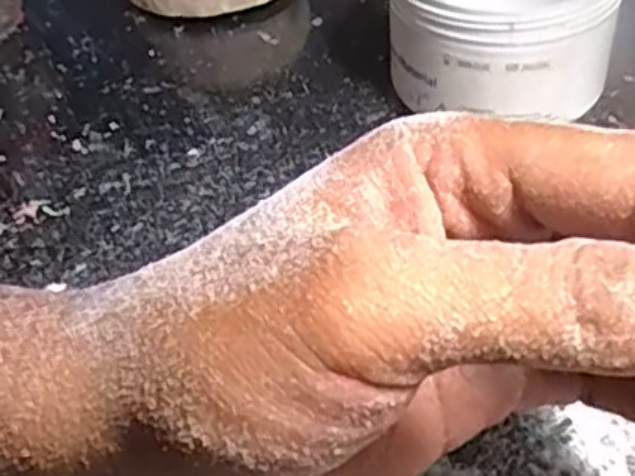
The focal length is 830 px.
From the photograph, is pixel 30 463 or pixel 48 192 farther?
pixel 48 192

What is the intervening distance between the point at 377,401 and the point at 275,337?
1.9 centimetres

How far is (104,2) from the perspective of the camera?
434 mm

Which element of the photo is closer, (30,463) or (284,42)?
(30,463)

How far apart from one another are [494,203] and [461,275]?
31 mm

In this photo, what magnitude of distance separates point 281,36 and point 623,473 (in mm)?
258

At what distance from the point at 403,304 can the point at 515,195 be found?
0.039 meters

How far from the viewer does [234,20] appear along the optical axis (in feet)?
1.368

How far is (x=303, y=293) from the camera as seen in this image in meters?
0.132

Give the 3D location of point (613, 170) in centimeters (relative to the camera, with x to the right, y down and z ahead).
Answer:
(5.0, -1.2, 14.2)

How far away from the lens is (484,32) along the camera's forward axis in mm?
299

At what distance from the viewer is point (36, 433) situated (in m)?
0.161

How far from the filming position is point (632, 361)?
131 mm

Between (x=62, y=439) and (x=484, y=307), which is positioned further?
(x=62, y=439)

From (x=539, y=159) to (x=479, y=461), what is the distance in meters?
0.118

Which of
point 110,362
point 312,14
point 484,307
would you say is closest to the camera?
point 484,307

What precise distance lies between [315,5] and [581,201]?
309 millimetres

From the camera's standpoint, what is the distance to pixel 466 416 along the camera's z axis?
0.192 m

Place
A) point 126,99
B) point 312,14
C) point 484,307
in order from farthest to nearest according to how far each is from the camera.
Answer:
1. point 312,14
2. point 126,99
3. point 484,307

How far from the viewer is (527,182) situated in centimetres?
15.0

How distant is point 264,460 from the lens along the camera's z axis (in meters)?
0.140

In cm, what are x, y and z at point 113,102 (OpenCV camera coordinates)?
(-9.1, -6.0, 36.9)

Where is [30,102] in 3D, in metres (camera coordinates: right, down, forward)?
(-0.133, -0.062, 0.382)
